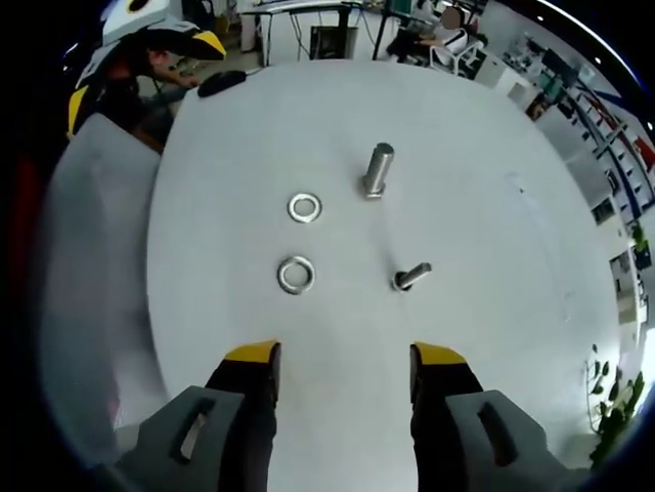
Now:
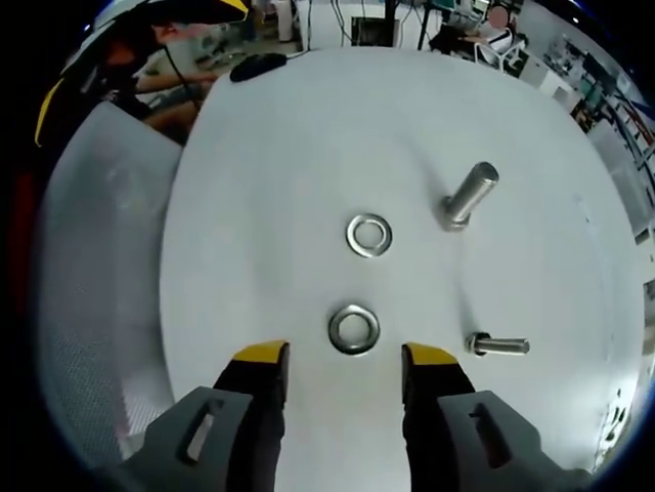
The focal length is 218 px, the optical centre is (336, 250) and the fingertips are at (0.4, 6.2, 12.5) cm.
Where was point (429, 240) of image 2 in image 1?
[352, 208]
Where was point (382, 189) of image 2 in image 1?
[314, 174]
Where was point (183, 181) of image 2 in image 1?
[163, 184]
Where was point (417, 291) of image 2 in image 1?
[343, 244]
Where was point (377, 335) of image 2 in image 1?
[314, 278]
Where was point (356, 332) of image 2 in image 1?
[298, 277]
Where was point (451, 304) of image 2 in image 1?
[373, 252]
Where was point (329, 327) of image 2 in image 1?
[277, 275]
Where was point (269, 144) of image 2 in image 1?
[231, 149]
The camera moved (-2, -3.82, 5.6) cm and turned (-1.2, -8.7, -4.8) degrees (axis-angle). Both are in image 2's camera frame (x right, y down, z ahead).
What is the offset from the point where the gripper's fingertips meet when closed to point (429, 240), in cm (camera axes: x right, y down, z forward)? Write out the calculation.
Same point in image 1: (352, 208)
Lens distortion: too large to triangulate
Depth ≈ 16.1 cm
Right of the camera ≈ 7.3 cm
Down from the camera ≈ -0.8 cm
Offset = (right, down, depth) - fingertips = (7.3, -0.8, 16.1) - (0.4, 6.2, 12.5) = (6.9, -7.0, 3.6) cm
Would closing now pinch that exact spot? no
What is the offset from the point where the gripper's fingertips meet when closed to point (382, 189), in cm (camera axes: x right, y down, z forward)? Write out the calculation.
Same point in image 1: (314, 174)
Lens distortion: too large to triangulate
Depth ≈ 17.8 cm
Right of the camera ≈ 3.9 cm
Down from the camera ≈ -5.3 cm
Offset = (right, down, depth) - fingertips = (3.9, -5.3, 17.8) - (0.4, 6.2, 12.5) = (3.5, -11.5, 5.3) cm
Would closing now pinch that exact spot? no
